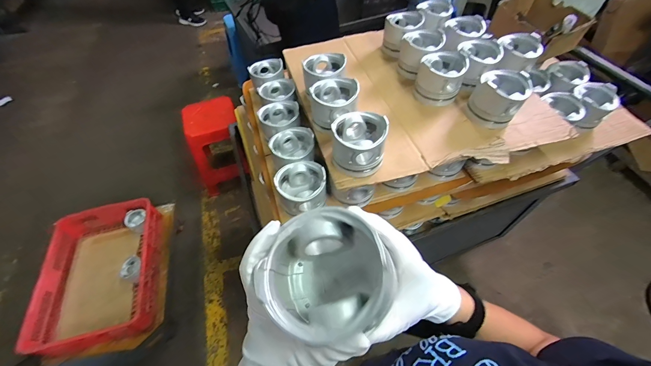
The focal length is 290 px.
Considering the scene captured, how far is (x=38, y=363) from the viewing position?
1.17 meters

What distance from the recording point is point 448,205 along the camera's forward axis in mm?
878

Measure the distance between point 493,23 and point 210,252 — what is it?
1.60m

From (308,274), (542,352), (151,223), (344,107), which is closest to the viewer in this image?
(308,274)

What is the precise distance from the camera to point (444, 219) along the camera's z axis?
2.842 ft

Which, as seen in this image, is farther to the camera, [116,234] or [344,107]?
[116,234]

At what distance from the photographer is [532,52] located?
2.207 feet

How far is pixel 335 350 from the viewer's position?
0.22 meters

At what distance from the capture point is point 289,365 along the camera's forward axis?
0.23 m

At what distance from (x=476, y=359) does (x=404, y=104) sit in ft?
1.87

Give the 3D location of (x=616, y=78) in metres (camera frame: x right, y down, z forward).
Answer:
(0.983, -0.355, 0.966)

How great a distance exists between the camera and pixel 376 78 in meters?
0.77

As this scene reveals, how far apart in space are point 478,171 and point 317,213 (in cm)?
58.2

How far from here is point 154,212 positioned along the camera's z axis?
4.610 feet

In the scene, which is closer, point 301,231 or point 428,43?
point 301,231

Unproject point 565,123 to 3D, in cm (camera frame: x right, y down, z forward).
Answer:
(55.5, -13.6, 65.9)

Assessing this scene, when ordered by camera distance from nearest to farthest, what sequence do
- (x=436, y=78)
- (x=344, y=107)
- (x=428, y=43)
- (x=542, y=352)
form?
(x=542, y=352) < (x=344, y=107) < (x=436, y=78) < (x=428, y=43)

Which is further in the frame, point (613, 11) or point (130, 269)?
point (613, 11)

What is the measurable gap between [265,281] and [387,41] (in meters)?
0.77

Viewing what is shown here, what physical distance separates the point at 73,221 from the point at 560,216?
102.84 inches

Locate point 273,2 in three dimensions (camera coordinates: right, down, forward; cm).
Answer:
(-22.3, -78.1, 123.7)

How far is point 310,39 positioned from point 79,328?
1593 millimetres

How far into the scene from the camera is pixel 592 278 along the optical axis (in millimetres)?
1498
